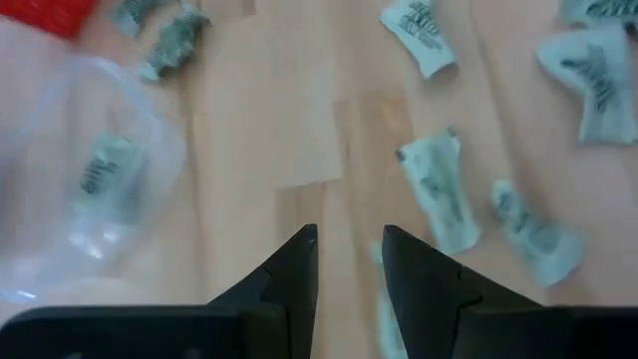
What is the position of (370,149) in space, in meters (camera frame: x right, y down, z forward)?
(0.028, -0.019, 0.186)

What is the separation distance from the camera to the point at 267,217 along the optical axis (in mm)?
196

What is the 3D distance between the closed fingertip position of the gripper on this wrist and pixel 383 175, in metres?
0.079

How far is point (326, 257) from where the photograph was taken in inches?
7.18

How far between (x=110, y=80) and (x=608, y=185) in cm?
33.0

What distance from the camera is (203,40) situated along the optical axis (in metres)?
0.233

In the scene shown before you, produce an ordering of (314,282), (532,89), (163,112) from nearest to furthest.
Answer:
(314,282)
(532,89)
(163,112)

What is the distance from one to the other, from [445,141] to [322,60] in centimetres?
9.1

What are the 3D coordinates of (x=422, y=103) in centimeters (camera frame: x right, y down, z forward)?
(5.7, -4.5, 18.2)

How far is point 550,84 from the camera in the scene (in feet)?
0.541

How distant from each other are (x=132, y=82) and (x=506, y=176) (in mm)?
265

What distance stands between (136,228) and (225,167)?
0.254ft

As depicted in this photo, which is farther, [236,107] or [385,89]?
[236,107]

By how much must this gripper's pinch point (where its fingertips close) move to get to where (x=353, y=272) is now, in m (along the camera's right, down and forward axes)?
(0.007, 0.030, 0.067)

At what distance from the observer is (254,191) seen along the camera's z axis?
201mm

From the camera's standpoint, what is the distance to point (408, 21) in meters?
0.186

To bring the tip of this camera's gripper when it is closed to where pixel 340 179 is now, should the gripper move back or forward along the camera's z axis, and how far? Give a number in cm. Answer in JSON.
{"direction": "forward", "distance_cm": 7.8}

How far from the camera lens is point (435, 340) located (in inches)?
2.68

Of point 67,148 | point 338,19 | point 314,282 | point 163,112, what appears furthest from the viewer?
point 67,148

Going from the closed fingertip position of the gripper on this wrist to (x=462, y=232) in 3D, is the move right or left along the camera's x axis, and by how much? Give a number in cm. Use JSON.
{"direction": "right", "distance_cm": 6.1}

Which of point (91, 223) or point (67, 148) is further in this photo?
point (67, 148)

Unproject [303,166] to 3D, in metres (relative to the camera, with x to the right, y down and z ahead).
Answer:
(-0.011, -0.010, 0.195)

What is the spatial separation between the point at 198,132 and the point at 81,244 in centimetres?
12.1

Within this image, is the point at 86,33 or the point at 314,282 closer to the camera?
the point at 314,282

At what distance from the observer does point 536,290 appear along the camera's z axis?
0.498 feet

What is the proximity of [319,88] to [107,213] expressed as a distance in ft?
0.554

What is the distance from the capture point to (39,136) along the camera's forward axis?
264 mm
